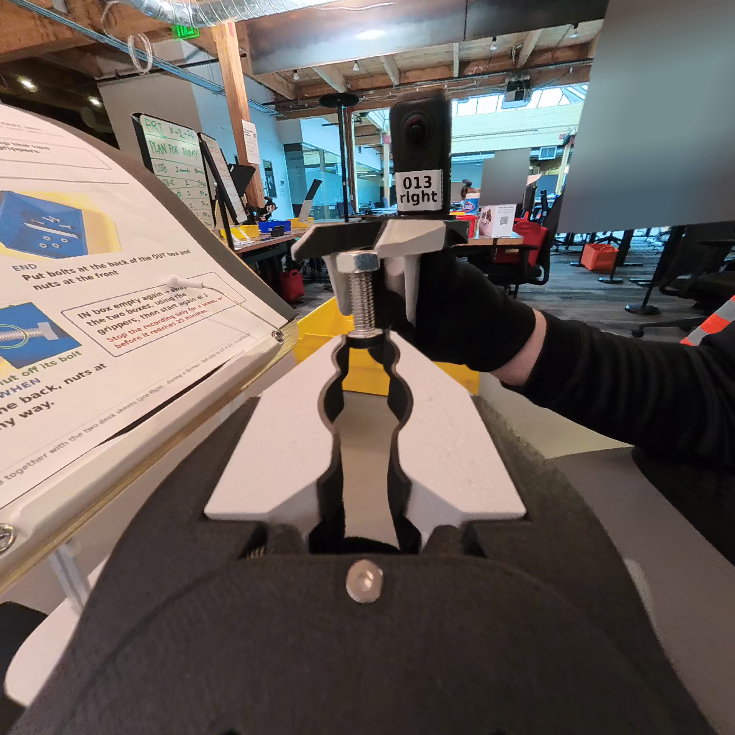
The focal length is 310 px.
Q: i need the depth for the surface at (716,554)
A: 0.26 m.
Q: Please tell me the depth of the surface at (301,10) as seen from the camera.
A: 3.34 m.
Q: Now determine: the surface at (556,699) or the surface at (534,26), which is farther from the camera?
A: The surface at (534,26).
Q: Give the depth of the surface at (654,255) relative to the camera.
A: 4.75 m.
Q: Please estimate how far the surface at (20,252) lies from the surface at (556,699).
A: 0.29 m.
